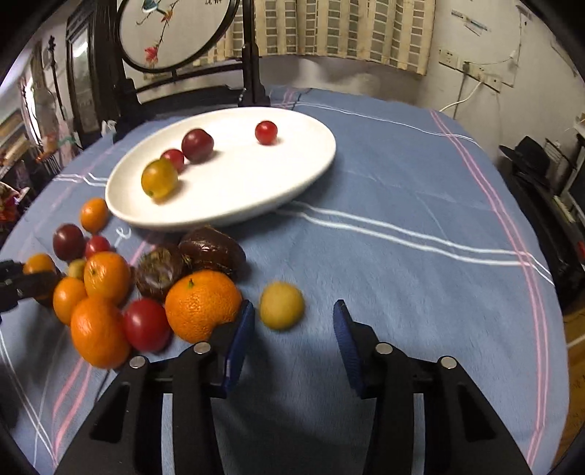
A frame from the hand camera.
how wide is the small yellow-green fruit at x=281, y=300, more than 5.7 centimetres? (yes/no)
no
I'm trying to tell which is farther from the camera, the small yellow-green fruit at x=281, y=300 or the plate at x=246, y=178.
the plate
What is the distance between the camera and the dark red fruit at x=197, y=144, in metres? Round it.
about 0.21 metres
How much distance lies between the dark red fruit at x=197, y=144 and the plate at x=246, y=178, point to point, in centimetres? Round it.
about 8 centimetres
